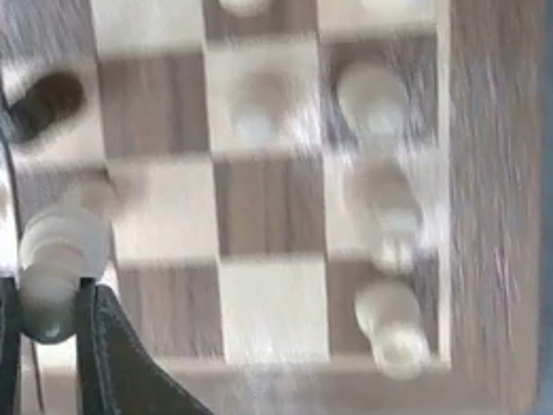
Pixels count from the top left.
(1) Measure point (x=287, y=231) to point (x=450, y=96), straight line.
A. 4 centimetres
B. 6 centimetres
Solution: B
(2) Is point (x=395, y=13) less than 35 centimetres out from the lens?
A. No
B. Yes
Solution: B
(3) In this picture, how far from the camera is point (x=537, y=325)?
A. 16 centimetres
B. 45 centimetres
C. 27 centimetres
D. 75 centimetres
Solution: C
